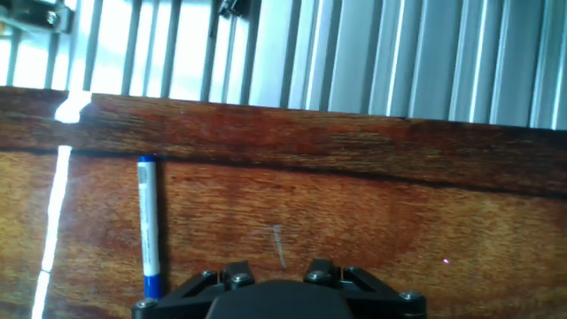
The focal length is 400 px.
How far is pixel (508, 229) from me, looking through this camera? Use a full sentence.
Along the camera's viewing axis, pixel (508, 229) is 15.2 in out.
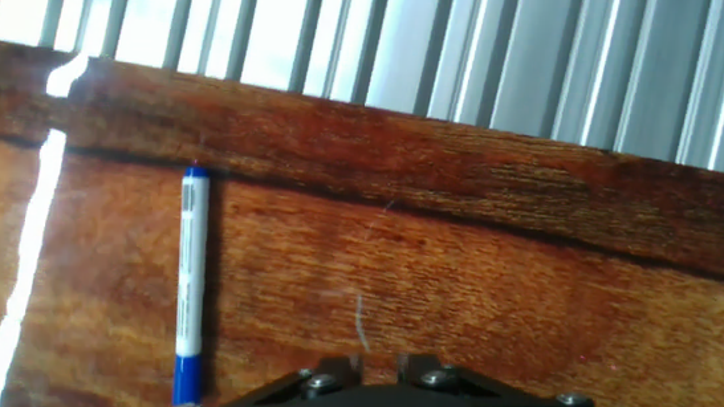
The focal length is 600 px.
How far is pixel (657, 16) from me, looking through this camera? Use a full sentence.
Along the camera's viewing axis, pixel (657, 16) is 14.3 in out.
